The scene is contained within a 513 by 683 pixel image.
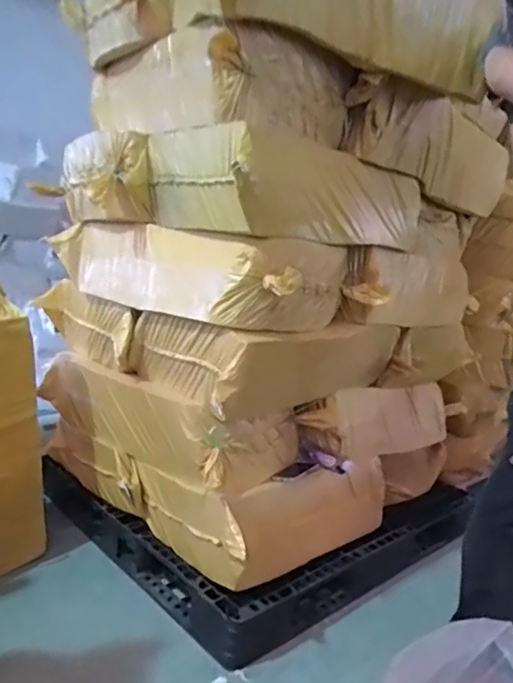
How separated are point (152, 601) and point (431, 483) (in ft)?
3.960

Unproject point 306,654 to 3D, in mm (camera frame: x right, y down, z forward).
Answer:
(130, 814, 1418)

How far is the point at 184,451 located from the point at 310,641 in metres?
0.614

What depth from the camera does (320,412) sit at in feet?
5.452

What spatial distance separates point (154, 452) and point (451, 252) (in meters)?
1.198

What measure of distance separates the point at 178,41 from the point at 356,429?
122.2cm

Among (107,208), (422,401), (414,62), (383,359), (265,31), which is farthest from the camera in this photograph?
(422,401)

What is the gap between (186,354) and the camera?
1441 mm

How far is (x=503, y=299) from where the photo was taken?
7.284ft

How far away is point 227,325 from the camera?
1304 millimetres

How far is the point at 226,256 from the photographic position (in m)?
1.326

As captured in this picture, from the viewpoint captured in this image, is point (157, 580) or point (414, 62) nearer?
point (414, 62)

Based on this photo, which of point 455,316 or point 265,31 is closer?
point 265,31

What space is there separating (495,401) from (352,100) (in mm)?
1438

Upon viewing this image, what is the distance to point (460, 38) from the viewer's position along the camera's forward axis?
1.322 metres

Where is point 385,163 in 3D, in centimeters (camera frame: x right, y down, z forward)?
(35.9, -49.5, 151.4)

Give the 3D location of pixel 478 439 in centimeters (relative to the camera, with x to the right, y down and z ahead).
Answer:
(94.8, 41.9, 232.7)

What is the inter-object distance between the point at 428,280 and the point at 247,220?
0.836 meters

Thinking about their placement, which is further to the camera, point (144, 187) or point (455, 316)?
point (455, 316)

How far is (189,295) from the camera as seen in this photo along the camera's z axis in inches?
56.48

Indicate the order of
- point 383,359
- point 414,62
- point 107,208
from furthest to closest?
1. point 383,359
2. point 107,208
3. point 414,62

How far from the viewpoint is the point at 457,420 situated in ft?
7.621

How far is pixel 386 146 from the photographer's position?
58.35 inches
